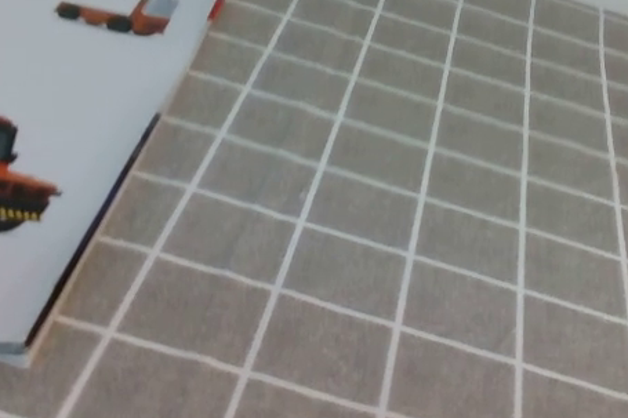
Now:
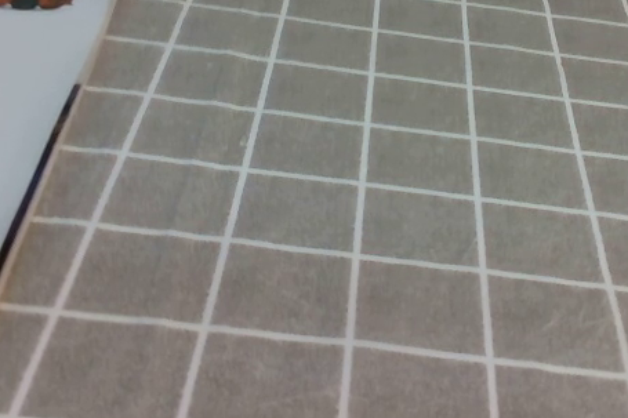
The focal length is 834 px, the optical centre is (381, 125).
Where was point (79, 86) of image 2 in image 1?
[159, 115]
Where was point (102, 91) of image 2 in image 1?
[179, 124]
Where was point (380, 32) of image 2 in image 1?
[444, 107]
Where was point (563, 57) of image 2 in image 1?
[618, 162]
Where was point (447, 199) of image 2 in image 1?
[491, 285]
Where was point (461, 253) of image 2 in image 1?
[499, 341]
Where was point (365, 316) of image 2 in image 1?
[399, 389]
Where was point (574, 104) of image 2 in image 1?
[624, 211]
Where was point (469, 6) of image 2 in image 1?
[532, 95]
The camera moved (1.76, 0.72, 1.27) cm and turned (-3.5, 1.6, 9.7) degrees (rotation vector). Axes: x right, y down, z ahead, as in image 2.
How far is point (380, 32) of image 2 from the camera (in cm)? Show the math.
Same point in image 1: (444, 107)
Lens distortion: small
Corrected for the turn = (444, 107) rotated by (3.5, -1.6, -9.7) degrees = (413, 48)
Parallax in x = 413 − 380 = 33 px
Pixels from centre = 413 − 381 = 32 px
Depth = (focal length × move right − pixels from centre × move ahead) ÷ parallax = (834 × 1.76 − 32 × 1.27) ÷ 33 = (1467.84 − 40.64) ÷ 33 = 1427.2 ÷ 33 = 43.2 cm
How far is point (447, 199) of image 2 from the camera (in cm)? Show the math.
Same point in image 1: (491, 285)
Lens distortion: small
Corrected for the turn = (491, 285) rotated by (3.5, -1.6, -9.7) degrees = (487, 214)
Parallax in x = 487 − 447 = 40 px
Pixels from centre = 487 − 381 = 106 px
Depth = (focal length × move right − pixels from centre × move ahead) ÷ parallax = (834 × 1.76 − 106 × 1.27) ÷ 40 = (1467.84 − 134.62) ÷ 40 = 1333.22 ÷ 40 = 33.3 cm
